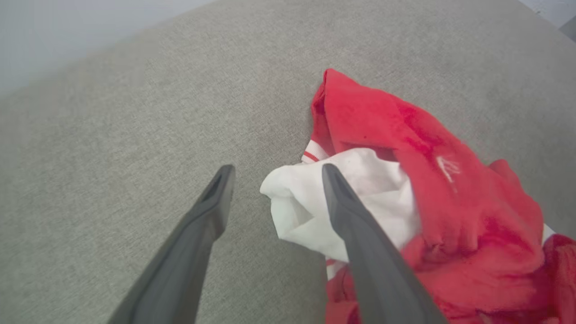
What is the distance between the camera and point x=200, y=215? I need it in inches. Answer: Point x=200, y=215 sits about 2.9 in away.
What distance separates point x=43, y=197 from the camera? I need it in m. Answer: The camera is 0.161 m from point x=43, y=197.
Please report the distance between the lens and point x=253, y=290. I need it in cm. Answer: Somewhere near 14.5 cm.
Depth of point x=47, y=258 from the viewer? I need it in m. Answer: Somewhere near 0.143 m.
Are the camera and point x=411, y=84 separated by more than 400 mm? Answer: No.
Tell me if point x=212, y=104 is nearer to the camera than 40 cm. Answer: Yes.
